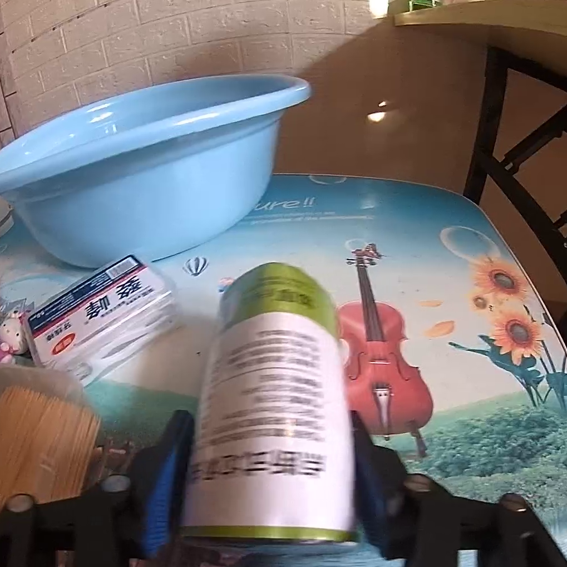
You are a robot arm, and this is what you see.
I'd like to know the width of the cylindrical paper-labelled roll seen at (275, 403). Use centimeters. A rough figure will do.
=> My estimate is 4 centimeters.
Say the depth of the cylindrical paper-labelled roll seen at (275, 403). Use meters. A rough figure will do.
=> The camera is 0.09 meters from the cylindrical paper-labelled roll seen at (275, 403).
